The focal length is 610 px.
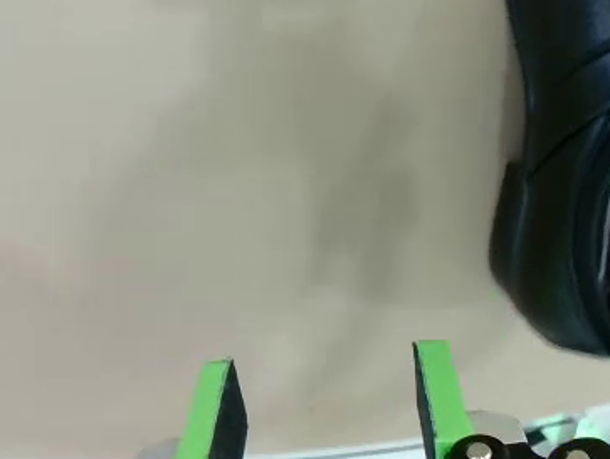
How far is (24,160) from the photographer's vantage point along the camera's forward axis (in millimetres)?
256

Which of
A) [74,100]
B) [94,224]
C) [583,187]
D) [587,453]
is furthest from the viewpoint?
[94,224]

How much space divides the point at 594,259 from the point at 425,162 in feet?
0.31

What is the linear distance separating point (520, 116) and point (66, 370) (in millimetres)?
266

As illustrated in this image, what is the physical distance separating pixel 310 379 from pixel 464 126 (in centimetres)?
15.4

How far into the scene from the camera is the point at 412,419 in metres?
0.34

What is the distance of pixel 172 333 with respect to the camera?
0.30m

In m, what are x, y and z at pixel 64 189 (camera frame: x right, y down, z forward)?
(-0.110, -0.018, 0.264)

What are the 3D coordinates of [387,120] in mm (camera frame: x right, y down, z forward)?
(39, -51, 282)

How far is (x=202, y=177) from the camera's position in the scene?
275 millimetres

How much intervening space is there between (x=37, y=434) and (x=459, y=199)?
26.0 centimetres

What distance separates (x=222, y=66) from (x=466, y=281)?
6.65 inches

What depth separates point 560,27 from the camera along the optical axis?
0.767 ft

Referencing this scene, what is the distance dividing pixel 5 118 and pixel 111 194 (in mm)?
60

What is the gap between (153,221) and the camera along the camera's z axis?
0.28 meters

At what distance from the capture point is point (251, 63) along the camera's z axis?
10.28 inches

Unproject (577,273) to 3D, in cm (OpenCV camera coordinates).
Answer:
(11.4, 1.9, 23.8)

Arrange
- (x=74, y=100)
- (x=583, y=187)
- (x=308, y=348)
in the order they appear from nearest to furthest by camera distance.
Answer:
(x=583, y=187), (x=74, y=100), (x=308, y=348)

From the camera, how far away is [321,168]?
11.17 inches

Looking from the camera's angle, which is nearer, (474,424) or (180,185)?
(474,424)

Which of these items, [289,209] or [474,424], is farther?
[289,209]

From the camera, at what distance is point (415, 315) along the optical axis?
32.0 centimetres

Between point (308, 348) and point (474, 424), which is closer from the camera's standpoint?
point (474, 424)
